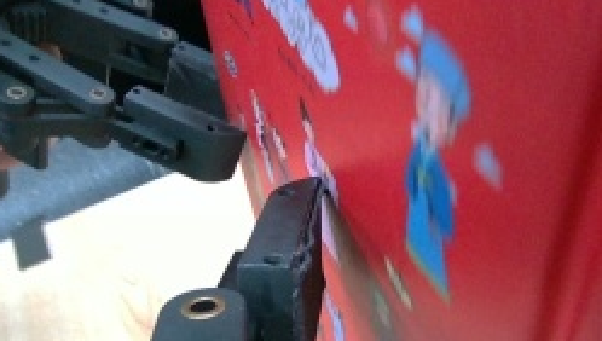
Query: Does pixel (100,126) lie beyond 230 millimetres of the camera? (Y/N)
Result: N
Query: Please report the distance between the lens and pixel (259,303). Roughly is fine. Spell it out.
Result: Seventy-four millimetres
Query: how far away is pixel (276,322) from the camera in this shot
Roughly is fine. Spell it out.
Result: Seventy-four millimetres
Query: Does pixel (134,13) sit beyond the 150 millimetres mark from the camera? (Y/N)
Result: Y
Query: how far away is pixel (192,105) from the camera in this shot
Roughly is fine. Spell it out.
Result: Two hundred fifteen millimetres
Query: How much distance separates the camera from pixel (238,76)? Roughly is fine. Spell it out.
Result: One hundred seventy-eight millimetres
